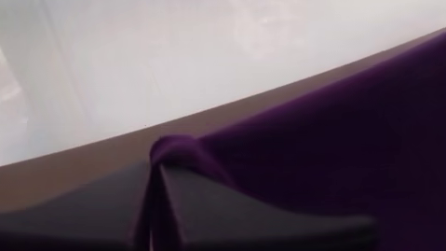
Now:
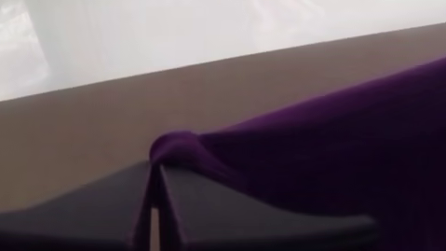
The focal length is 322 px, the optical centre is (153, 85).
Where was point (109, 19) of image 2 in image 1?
[88, 63]
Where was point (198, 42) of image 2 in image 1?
[176, 75]
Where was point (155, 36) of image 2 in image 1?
[134, 74]
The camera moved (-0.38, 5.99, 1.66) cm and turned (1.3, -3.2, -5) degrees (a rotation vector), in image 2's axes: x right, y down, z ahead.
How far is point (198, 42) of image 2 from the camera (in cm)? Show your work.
In image 1: (176, 75)
Lens distortion: small
With the camera's turn undone = (176, 75) rotated by (-1.3, 3.2, 5) degrees = (195, 85)
Shift in y = 85 - 42 = 43 px
Pixels from centre = 85 - 85 = 0 px
Depth = (focal length * move down - pixels from centre * move ahead) / shift = (322 * 5.99 - 0 * 1.66) / 43 = (1928.78 - 0) / 43 = 1928.78 / 43 = 44.9 cm
